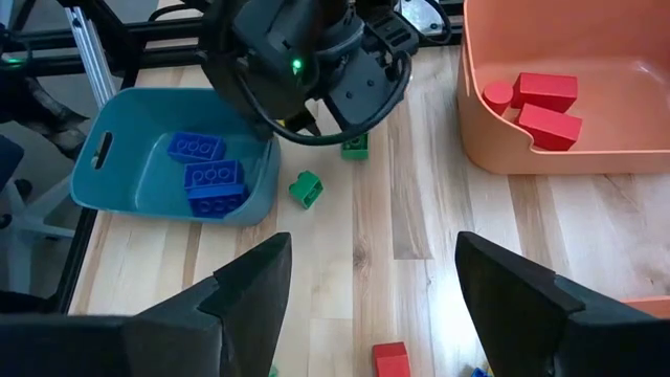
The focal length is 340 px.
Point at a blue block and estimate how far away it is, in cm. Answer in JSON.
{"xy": [194, 147], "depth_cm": 41.5}
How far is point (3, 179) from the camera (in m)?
0.893
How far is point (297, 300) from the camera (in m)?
0.355
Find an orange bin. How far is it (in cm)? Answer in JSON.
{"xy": [592, 40], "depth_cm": 40.0}
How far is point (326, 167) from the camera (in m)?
0.411
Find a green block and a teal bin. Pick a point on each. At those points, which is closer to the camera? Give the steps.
Green block: pixel (306, 190), depth ≈ 36.8 cm
Teal bin: pixel (129, 177), depth ≈ 41.0 cm
Depths: 36.8 < 41.0
Closer: green block
